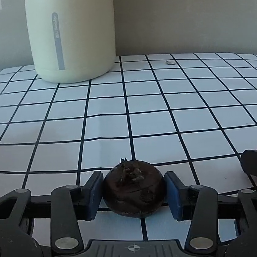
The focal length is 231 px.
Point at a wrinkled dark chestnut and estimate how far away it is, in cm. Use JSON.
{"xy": [133, 192], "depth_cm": 12.5}
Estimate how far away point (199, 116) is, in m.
0.247
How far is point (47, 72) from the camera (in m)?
0.308
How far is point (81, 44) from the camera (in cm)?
28.9
